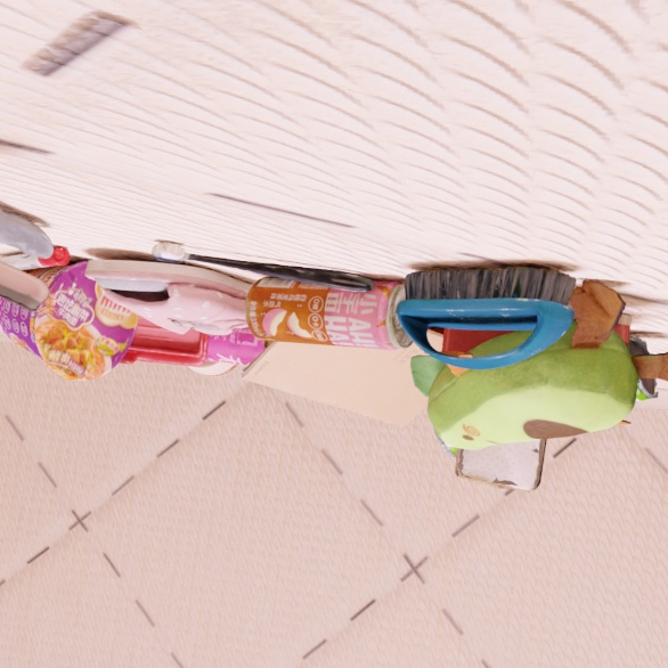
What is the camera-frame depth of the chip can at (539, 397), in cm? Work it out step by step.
Edge pixels: (427, 411), (637, 372)
Physical span parallel to the image plane ≈ 22.6 cm
Apparent span = sqrt((637 - 427)^2 + (411 - 372)^2) = 214 px
Focal length ≈ 1050 px
Distance from the camera = focal length * physical span / apparent span = 1050 * 22.6 / 214 = 110.9 cm
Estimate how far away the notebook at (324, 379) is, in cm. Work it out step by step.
Edge pixels: (245, 380), (415, 384)
Physical span parallel to the image plane ≈ 17.6 cm
Apparent span = sqrt((415 - 245)^2 + (384 - 380)^2) = 170 px
Distance from the camera = focal length * physical span / apparent span = 1050 * 17.6 / 170 = 108.7 cm
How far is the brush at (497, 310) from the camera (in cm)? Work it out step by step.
Edge pixels: (397, 318), (574, 313)
Physical span parallel to the image plane ≈ 12.6 cm
Apparent span = sqrt((574 - 397)^2 + (318 - 313)^2) = 177 px
Distance from the camera = focal length * physical span / apparent span = 1050 * 12.6 / 177 = 74.7 cm
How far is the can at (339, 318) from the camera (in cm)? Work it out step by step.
Edge pixels: (247, 311), (396, 315)
Physical span parallel to the image plane ≈ 12.7 cm
Apparent span = sqrt((396 - 247)^2 + (315 - 311)^2) = 149 px
Distance from the camera = focal length * physical span / apparent span = 1050 * 12.7 / 149 = 89.5 cm
